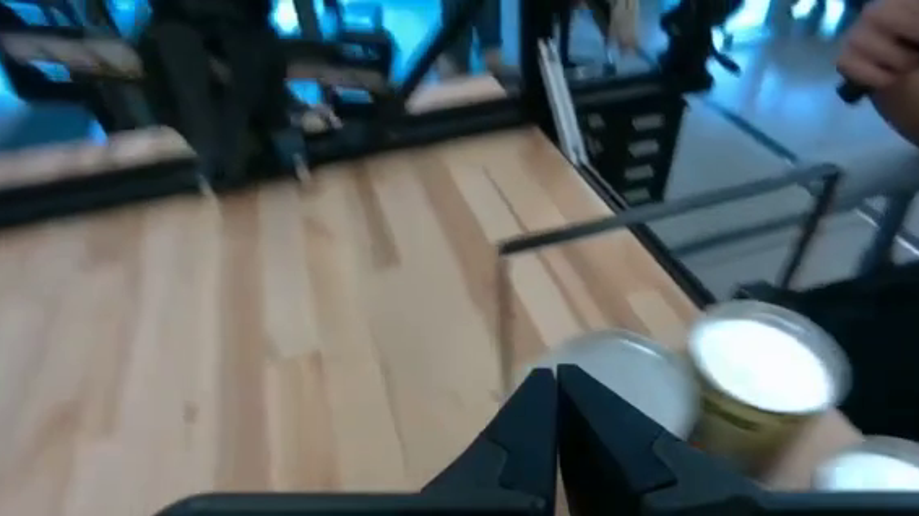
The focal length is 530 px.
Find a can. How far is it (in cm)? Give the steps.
Location: (770, 364)
Endpoints: (700, 320), (797, 431)
Span in the image = √((797 − 700)² + (431 − 320)²) = 147 px
Real span ≈ 6.6 cm
Depth = focal length × real span / span in the image = 530 × 6.6 / 147 = 23.8 cm
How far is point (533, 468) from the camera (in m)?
0.064
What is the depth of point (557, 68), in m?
0.635
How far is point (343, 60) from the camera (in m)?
0.289
